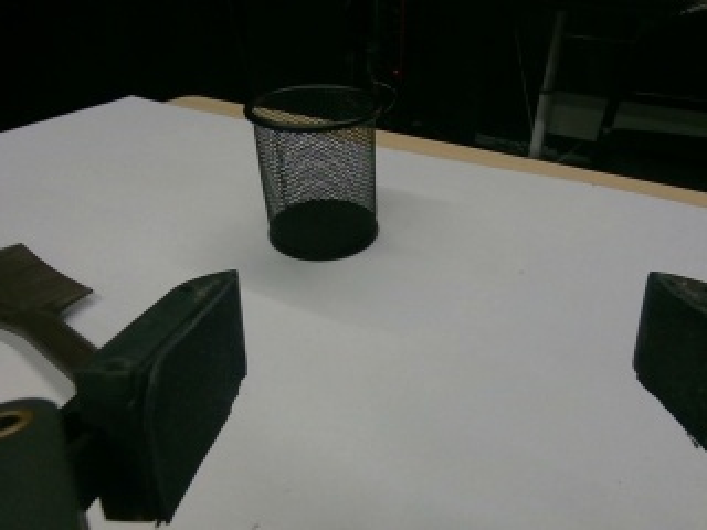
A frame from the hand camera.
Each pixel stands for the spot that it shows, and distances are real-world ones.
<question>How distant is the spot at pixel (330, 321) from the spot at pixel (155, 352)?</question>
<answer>Straight line: 22.2 centimeters.</answer>
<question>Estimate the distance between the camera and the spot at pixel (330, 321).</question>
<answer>I'd say 28.9 centimeters.</answer>
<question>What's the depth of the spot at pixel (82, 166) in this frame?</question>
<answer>The spot at pixel (82, 166) sits about 48.4 centimeters away.</answer>
